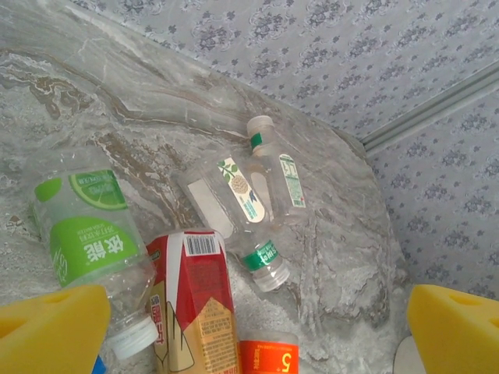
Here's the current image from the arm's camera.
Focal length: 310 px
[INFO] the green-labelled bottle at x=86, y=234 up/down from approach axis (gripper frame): 0.049m down
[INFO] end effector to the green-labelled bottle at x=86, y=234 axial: 0.107m
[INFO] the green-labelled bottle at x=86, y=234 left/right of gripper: left
